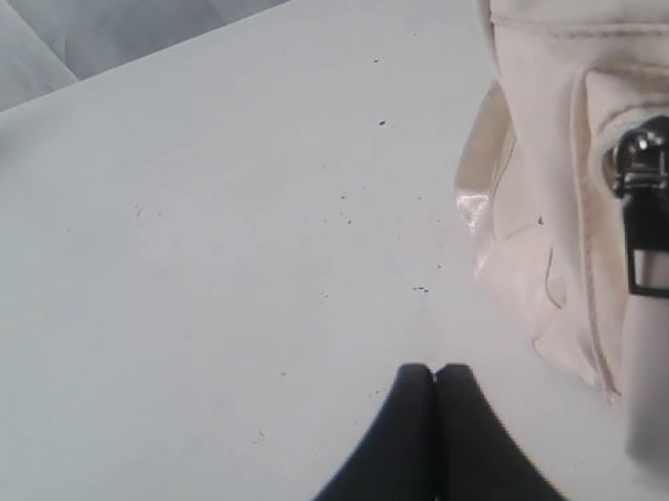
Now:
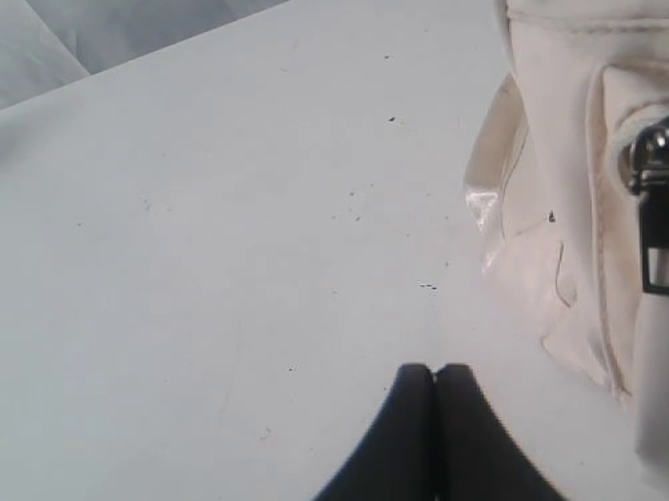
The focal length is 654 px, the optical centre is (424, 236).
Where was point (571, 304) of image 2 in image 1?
[561, 306]
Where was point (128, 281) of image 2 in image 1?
[120, 289]
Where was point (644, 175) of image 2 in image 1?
[627, 178]
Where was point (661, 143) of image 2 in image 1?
[643, 146]
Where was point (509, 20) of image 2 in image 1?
[493, 25]
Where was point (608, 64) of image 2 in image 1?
[590, 68]
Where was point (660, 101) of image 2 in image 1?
[641, 105]
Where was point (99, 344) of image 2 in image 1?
[91, 352]
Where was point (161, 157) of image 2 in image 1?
[152, 164]
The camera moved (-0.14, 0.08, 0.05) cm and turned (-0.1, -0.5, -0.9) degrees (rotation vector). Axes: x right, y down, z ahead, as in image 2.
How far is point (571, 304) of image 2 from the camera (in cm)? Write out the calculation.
Same point in image 1: (561, 306)
Lens distortion: small
With the camera's turn undone = (561, 306) rotated by (0.1, 0.5, 0.9) degrees = (566, 307)
Shift in x = 566 − 571 = -5 px, too small to triangulate
Depth by eye ≈ 18.3 cm
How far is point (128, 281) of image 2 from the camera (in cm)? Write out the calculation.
Same point in image 1: (120, 289)
Lens distortion: small
With the camera's turn undone = (120, 289) rotated by (0.1, 0.5, 0.9) degrees = (126, 283)
Shift in x = 126 − 128 = -2 px, too small to triangulate
Depth by eye ≈ 36.5 cm
